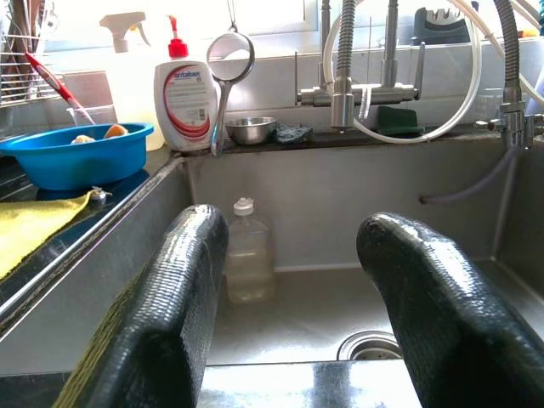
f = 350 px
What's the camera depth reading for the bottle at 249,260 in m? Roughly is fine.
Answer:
The z-distance from the camera to the bottle at 249,260 is 0.53 m.
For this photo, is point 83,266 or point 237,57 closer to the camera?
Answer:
Checking point 83,266 against point 237,57, the one with less depth is point 83,266.
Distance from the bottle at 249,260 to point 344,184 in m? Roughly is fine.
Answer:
A string stretched from point 344,184 to the bottle at 249,260 would measure 0.19 m.
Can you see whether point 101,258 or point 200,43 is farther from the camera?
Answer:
Of the pair point 101,258 and point 200,43, the one farther out is point 200,43.
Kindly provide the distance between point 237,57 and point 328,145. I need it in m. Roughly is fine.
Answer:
Point 237,57 and point 328,145 are 0.20 m apart.
